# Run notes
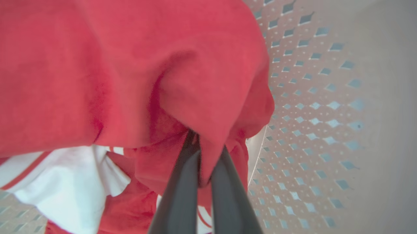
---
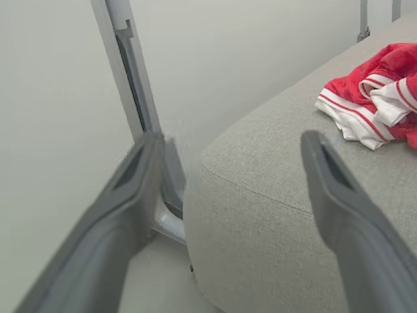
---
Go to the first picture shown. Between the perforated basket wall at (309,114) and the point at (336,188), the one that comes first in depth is the point at (336,188).
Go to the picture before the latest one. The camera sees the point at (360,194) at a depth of 7.9 centimeters.
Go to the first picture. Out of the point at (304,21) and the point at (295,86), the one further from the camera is the point at (295,86).
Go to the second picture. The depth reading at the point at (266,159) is 44.4 centimeters.
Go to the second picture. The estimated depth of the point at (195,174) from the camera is 51.6 centimeters.
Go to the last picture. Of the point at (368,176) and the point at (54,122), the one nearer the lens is the point at (368,176).
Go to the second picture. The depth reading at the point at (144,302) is 74.9 centimeters.
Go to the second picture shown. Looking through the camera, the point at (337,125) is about 44.2 centimeters away.
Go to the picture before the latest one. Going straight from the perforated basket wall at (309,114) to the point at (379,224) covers 7.3 centimeters.
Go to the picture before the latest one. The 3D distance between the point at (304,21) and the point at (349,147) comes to 8.0 centimeters.
